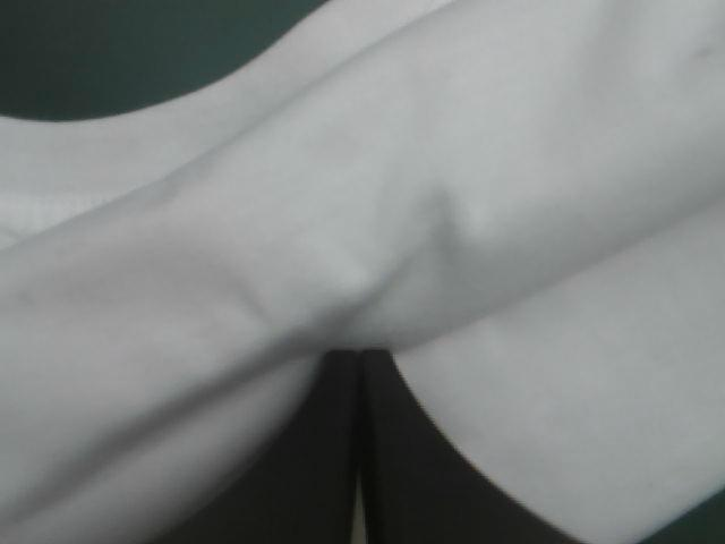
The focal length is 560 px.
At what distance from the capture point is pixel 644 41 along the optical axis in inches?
5.20

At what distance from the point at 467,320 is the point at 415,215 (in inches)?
1.08

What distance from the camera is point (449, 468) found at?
0.075 meters

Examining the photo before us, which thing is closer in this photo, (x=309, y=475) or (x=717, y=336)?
(x=309, y=475)

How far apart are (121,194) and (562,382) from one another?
0.351ft

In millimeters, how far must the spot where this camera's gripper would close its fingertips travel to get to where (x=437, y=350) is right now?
20

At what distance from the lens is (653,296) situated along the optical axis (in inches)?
5.26

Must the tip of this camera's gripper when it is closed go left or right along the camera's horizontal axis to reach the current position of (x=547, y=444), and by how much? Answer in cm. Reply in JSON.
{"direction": "right", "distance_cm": 4.2}

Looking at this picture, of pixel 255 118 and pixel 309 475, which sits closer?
pixel 309 475

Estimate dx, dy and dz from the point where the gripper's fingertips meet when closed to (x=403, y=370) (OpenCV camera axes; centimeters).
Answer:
(0.9, -0.3, 0.8)

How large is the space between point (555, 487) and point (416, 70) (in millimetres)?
100

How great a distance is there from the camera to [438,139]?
0.409ft

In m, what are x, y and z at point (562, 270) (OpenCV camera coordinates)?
(0.047, 0.006, 0.130)

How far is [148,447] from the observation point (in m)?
0.117

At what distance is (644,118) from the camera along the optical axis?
0.420 feet

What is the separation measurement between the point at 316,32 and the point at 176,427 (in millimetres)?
91

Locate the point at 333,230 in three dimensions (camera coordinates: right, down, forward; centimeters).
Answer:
(-0.5, -0.3, 11.9)

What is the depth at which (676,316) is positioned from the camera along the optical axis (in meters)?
0.134

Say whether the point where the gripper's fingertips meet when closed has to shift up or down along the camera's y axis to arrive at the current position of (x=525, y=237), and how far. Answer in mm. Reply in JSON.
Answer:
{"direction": "up", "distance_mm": 33}

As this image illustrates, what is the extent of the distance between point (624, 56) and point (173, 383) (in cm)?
12.4

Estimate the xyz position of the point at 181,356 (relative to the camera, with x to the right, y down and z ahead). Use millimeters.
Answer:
(-36, 23, 115)

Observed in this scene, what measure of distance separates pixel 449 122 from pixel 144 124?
2.61 inches

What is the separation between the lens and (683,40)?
0.133 metres

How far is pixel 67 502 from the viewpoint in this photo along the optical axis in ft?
0.375

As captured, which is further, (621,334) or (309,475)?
(621,334)
